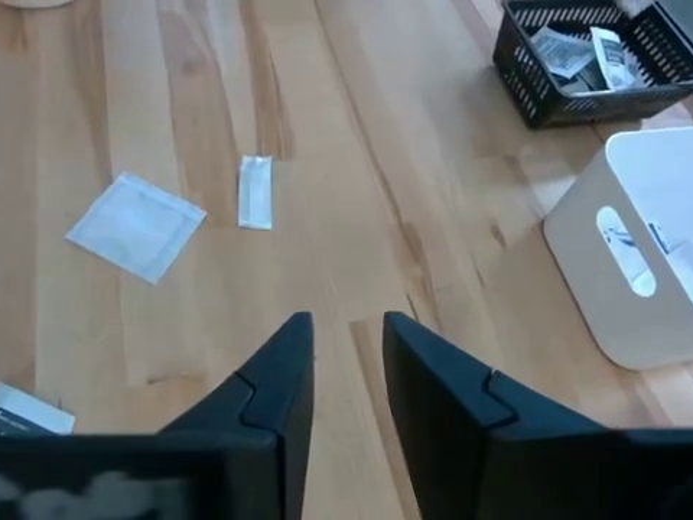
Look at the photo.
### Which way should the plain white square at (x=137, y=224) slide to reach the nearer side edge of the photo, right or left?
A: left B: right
A

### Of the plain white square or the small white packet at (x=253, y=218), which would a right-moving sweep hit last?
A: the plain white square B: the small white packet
B

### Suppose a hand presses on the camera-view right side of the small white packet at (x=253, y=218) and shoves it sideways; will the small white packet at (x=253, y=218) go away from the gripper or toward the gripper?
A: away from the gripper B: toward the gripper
A

